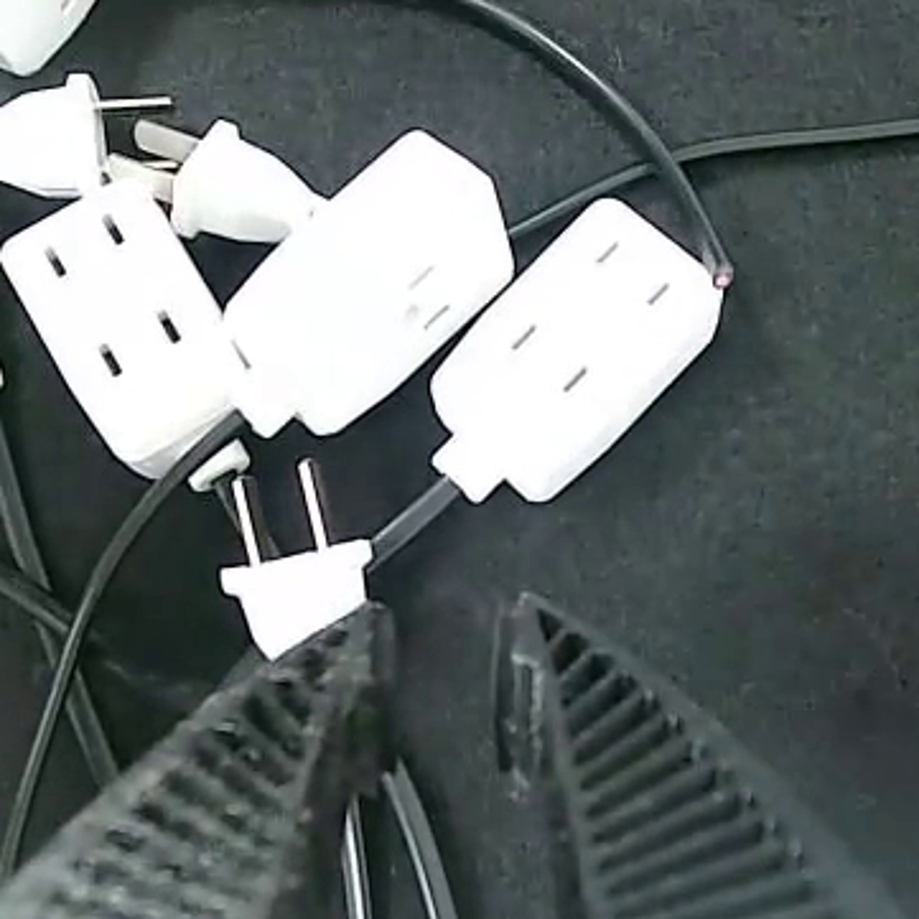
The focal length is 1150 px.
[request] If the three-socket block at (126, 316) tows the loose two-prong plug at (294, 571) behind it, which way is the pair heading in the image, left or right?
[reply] left
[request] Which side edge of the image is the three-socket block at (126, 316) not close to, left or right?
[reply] right
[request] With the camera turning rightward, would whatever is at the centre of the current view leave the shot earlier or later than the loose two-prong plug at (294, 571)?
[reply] later
